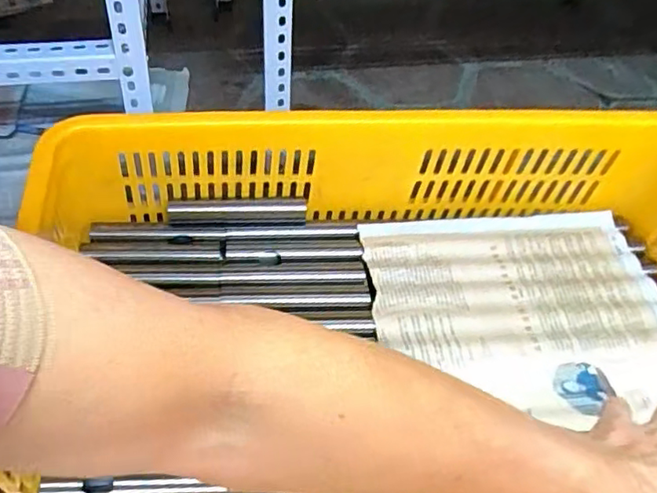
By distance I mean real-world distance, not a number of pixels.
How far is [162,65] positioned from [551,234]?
2.408 ft

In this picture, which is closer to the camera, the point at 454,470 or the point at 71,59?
the point at 454,470

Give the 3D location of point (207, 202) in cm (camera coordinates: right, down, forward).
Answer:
(-12.3, -4.5, 58.4)

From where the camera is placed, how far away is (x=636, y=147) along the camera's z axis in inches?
23.48

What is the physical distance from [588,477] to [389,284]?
10.37 inches

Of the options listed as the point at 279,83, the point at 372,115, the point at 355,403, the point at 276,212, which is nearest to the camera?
the point at 355,403

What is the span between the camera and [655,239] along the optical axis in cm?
63.6

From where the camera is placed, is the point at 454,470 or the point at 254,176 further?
the point at 254,176

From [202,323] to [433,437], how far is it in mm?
121

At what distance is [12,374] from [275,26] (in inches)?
22.59

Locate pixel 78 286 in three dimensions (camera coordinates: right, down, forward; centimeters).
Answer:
(-9.2, 1.5, 20.8)

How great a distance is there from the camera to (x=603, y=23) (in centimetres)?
119.5

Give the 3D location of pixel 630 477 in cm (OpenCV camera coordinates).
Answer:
(16.0, 12.4, 35.8)

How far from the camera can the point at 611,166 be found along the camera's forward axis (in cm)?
62.5

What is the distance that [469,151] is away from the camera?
58.7 cm

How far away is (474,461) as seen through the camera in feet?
0.978

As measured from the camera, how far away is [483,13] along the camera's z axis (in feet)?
3.920

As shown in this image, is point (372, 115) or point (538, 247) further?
point (538, 247)

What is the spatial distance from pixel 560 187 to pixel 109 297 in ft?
1.764

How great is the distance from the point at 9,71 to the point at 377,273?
1.470 feet

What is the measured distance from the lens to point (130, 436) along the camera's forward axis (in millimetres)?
215

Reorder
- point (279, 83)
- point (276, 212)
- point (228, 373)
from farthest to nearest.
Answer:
point (279, 83), point (276, 212), point (228, 373)

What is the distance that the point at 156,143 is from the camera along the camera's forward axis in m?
0.525
